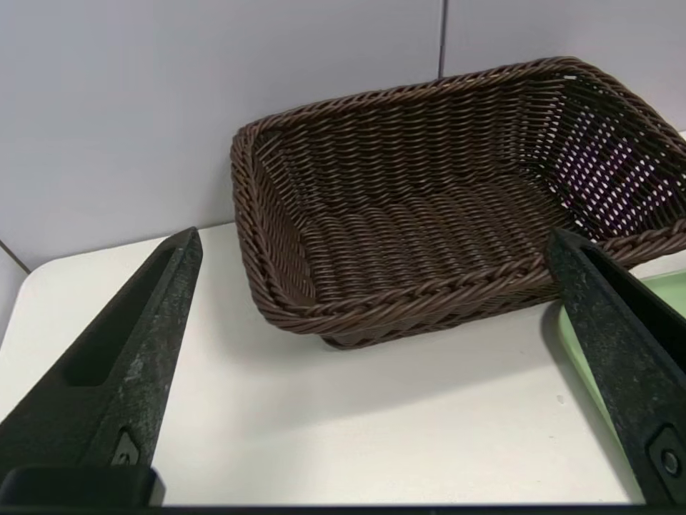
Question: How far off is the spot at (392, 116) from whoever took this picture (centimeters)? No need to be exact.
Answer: Maybe 37 cm.

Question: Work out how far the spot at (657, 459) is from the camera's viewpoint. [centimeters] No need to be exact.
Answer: Roughly 8 cm from the viewpoint.

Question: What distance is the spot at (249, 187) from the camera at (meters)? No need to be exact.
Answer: Estimated at 0.32 m.

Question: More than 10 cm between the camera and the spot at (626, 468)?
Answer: yes

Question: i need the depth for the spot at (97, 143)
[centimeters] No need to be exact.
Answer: 35 cm or so.

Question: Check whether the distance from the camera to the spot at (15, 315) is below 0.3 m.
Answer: no

